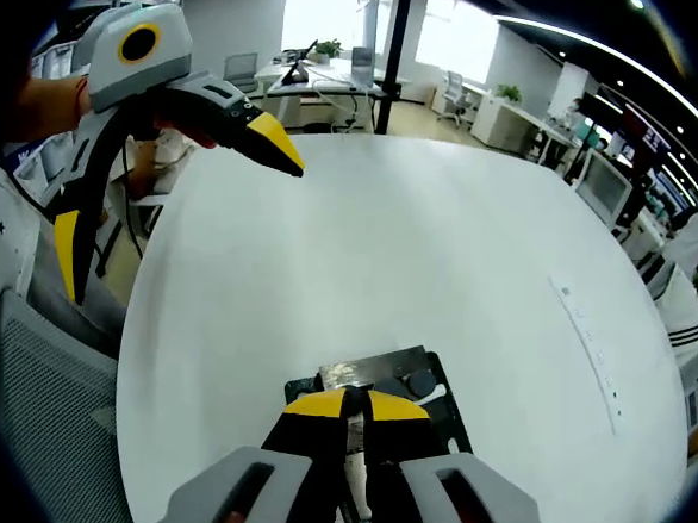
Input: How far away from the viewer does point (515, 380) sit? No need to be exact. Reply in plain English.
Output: Seen from the camera, point (515, 380) lies at a depth of 0.21 meters.
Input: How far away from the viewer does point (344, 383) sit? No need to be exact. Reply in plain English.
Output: Seen from the camera, point (344, 383) lies at a depth of 0.15 meters.
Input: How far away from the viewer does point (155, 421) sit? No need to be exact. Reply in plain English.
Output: Seen from the camera, point (155, 421) lies at a depth of 0.14 meters.
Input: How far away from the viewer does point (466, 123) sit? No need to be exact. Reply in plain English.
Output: Seen from the camera, point (466, 123) lies at a depth of 3.27 meters.
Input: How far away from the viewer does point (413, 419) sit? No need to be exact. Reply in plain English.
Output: Seen from the camera, point (413, 419) lies at a depth of 0.08 meters.
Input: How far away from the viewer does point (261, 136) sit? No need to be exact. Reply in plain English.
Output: Seen from the camera, point (261, 136) lies at a depth of 0.14 meters.
